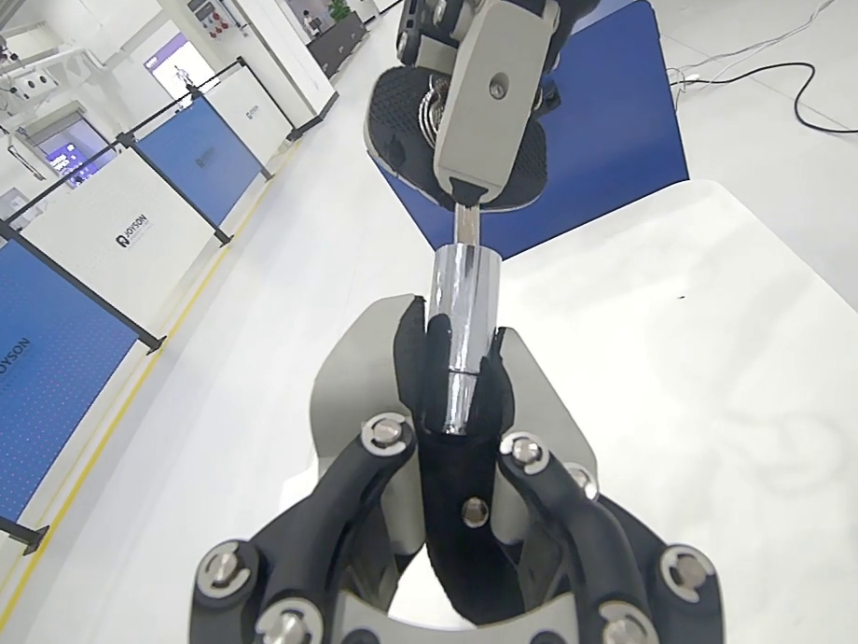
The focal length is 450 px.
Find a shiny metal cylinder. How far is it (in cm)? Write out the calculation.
Location: (466, 277)
Endpoints: (451, 433), (470, 244)
Apparent size = sqrt((470 - 451)^2 + (433 - 244)^2) = 190 px
Actual size ≈ 4.9 cm
Distance from the camera = focal length * actual size / apparent size = 450 * 4.9 / 190 = 11.6 cm
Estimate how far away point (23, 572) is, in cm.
206.1
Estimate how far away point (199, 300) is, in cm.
350.7
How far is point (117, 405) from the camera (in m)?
2.872
